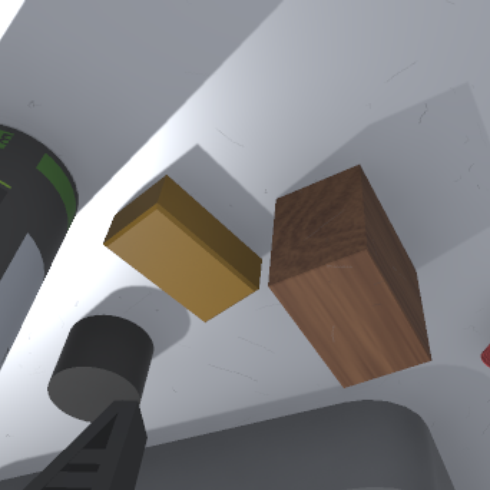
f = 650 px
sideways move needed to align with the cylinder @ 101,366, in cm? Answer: Roughly 9.2 cm to the left.
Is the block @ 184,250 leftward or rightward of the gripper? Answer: Left, that's it.
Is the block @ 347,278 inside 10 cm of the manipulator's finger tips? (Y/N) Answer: Y
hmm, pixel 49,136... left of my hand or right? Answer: Easy: left.
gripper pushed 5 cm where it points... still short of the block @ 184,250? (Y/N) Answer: Y
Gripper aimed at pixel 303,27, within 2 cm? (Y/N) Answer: N
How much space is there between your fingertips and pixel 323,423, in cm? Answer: The fingertips are 18.9 cm from pixel 323,423.
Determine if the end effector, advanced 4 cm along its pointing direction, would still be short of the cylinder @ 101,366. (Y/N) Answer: Y
